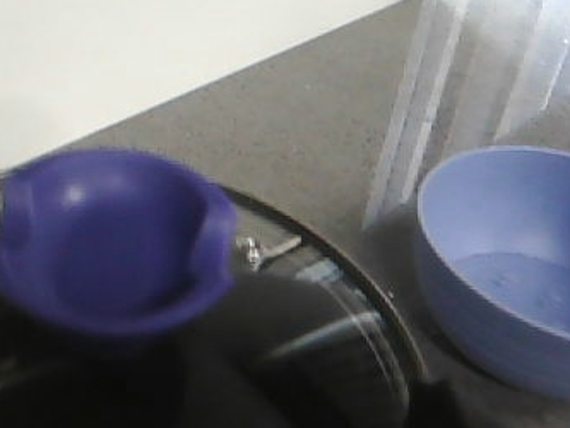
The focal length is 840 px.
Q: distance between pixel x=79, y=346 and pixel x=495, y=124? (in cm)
50.8 cm.

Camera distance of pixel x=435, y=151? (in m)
0.598 m.

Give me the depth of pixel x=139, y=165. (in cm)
20.8 cm.

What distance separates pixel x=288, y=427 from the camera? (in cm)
20.2 cm.

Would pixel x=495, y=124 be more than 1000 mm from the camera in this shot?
No.

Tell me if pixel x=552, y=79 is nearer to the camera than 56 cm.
No.

